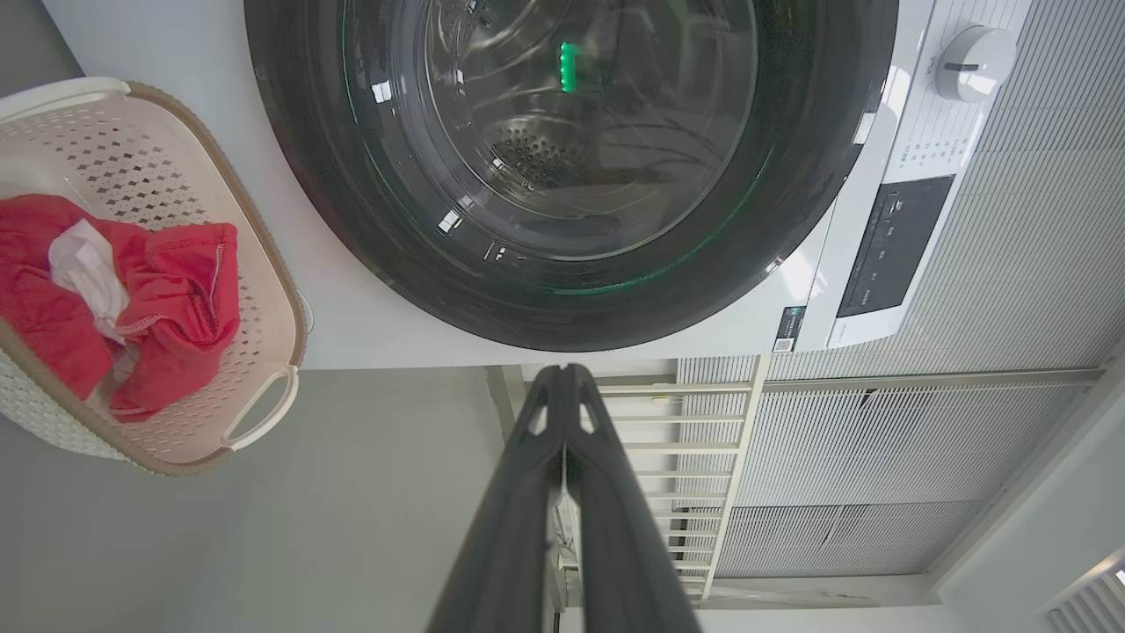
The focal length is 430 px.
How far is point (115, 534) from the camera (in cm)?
38.0
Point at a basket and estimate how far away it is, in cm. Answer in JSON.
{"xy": [264, 264], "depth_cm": 43.4}
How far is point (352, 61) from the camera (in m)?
0.324
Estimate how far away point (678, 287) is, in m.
0.411
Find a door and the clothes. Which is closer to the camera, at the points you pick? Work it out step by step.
Door: pixel (791, 221), depth ≈ 36.4 cm
Clothes: pixel (175, 290), depth ≈ 29.8 cm
Comparison: 29.8 < 36.4
Answer: clothes
